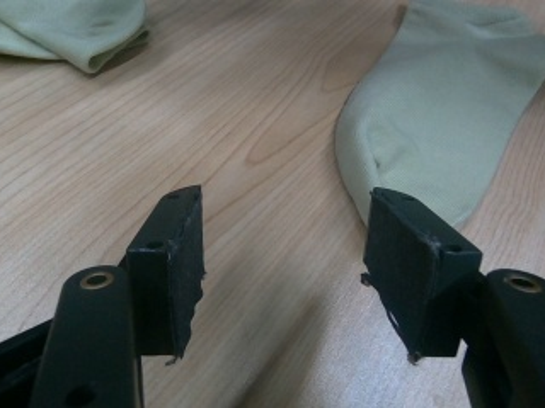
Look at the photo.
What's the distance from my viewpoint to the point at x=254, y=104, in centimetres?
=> about 16.6 cm
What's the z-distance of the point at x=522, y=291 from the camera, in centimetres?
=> about 6.5 cm
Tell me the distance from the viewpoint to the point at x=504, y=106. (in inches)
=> about 7.3 in
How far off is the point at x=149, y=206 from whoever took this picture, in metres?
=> about 0.129 m
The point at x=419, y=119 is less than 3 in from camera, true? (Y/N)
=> N
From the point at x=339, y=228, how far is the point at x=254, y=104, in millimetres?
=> about 69 mm
